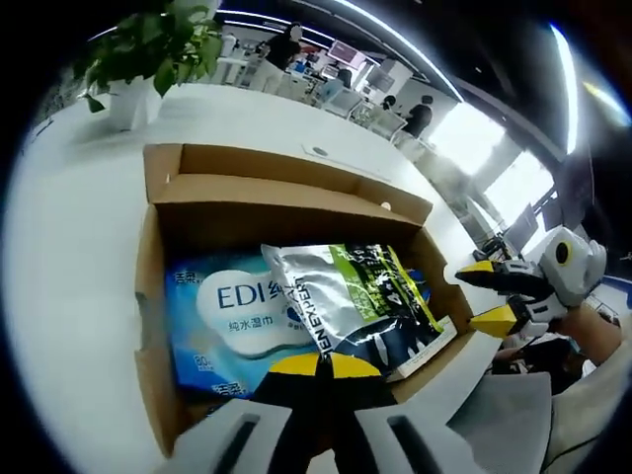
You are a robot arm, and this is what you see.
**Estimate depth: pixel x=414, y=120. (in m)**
2.49

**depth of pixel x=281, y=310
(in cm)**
15

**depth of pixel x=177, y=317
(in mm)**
114

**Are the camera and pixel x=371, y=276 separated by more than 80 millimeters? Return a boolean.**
True

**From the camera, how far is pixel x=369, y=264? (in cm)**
18

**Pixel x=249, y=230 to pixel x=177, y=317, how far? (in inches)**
3

